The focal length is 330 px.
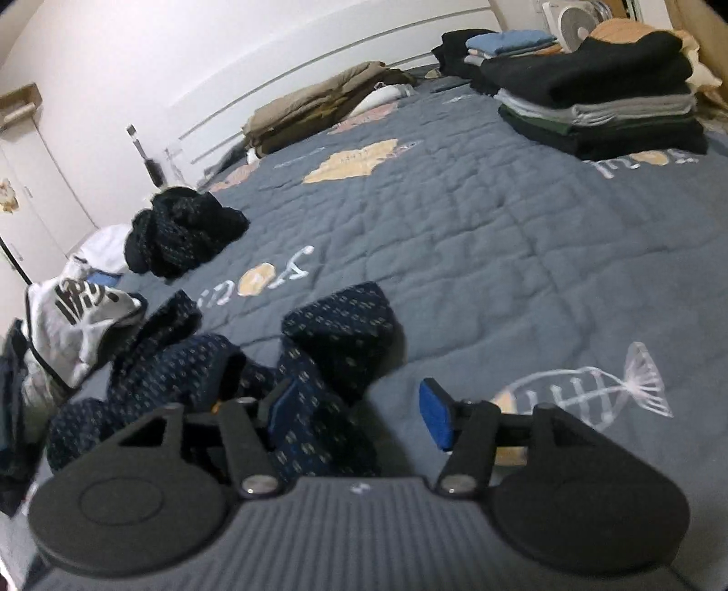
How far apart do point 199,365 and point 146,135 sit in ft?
6.578

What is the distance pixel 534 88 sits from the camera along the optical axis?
325 mm

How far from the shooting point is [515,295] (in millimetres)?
232

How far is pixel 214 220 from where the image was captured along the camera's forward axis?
57.8 cm

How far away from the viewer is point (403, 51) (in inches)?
47.13

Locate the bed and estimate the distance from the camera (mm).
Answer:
(500, 236), 288 mm

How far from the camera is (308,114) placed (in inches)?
45.27

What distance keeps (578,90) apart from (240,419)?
1.475ft

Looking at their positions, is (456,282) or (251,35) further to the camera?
(251,35)

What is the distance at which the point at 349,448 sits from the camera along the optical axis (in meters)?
0.150

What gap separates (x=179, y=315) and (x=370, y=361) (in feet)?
1.007

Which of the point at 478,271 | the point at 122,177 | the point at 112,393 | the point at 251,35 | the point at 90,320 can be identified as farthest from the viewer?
the point at 122,177

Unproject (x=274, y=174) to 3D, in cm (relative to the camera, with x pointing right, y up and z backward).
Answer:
(-24.4, 37.6, -90.3)

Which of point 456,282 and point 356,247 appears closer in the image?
point 456,282

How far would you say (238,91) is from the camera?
1360mm

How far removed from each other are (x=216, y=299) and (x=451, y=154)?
0.424 m

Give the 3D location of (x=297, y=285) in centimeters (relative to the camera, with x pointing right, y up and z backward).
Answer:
(-6.9, 2.2, -37.7)

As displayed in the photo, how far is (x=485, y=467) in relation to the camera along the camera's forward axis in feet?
0.201
